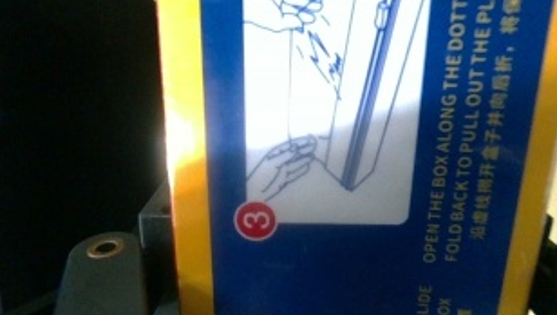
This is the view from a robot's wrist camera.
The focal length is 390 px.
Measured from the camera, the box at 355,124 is 6.3 centimetres away.
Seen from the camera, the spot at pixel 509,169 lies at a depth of 6.3 centimetres.
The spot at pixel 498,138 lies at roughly 6.1 centimetres from the camera.
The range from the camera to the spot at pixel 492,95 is 6.0 centimetres.
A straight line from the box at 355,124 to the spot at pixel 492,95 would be 2.1 centimetres long.
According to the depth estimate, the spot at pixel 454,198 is 6.5 centimetres from the camera.
